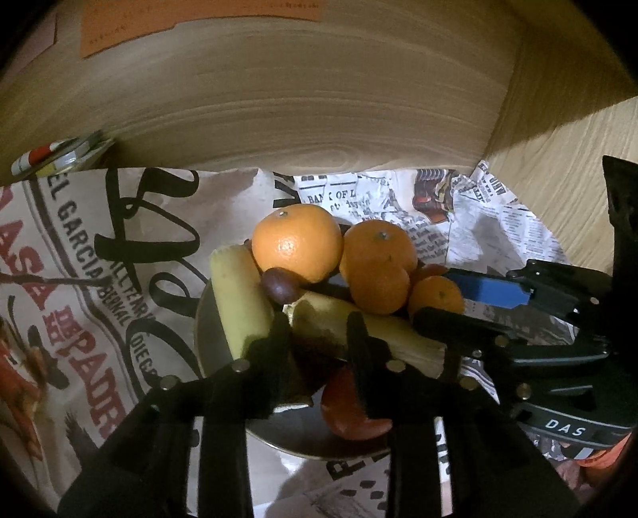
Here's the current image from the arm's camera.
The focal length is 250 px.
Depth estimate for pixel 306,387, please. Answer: 11.5 cm
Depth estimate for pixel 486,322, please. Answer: 9.3 cm
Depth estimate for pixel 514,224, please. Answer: 29.5 cm
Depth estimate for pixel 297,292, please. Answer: 15.0 cm
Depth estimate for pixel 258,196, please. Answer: 20.9 cm
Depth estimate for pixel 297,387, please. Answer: 11.1 cm
